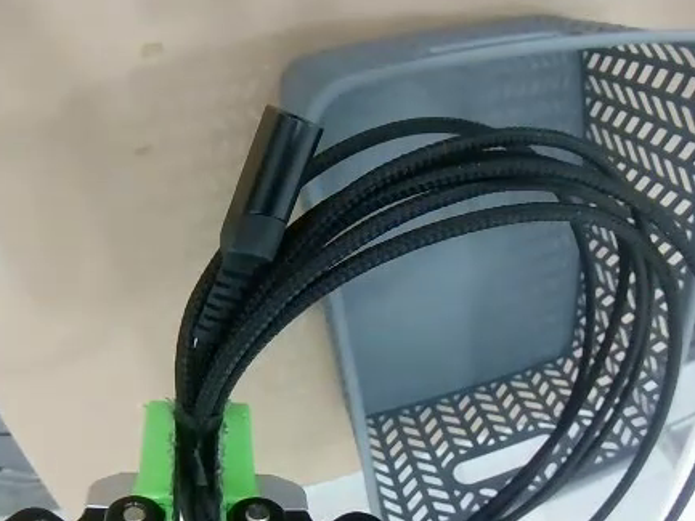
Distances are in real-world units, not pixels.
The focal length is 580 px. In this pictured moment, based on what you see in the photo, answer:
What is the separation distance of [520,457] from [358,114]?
0.268 meters

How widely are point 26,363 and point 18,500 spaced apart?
1.581 m

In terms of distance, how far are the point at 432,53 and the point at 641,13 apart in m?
0.242

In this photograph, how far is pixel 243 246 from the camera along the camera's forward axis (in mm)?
115

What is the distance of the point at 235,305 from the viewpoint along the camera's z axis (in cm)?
12.4

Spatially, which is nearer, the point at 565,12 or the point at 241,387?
the point at 565,12

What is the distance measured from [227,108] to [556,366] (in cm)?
33.8

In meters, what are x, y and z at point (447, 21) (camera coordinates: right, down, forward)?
(0.062, -0.144, 0.331)

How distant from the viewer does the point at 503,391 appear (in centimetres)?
46.1

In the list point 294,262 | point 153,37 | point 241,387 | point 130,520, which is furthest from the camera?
point 241,387

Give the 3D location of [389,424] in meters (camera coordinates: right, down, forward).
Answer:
(0.034, 0.128, 0.449)

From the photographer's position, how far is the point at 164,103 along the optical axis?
312 mm

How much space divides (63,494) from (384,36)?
43.1 cm

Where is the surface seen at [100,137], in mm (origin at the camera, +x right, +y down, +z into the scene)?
(-140, -73, 310)

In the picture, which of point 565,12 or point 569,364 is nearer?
point 565,12

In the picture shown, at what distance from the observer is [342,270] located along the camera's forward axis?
0.125 metres

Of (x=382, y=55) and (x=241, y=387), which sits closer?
(x=382, y=55)

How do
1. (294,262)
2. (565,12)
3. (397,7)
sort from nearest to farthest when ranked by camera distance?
(294,262)
(397,7)
(565,12)

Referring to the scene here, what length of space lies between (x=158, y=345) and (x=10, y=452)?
1.466m

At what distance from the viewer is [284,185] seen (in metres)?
0.114

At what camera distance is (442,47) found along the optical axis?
0.245 m

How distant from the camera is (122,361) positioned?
0.382 m

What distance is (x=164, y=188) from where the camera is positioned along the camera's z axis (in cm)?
33.5
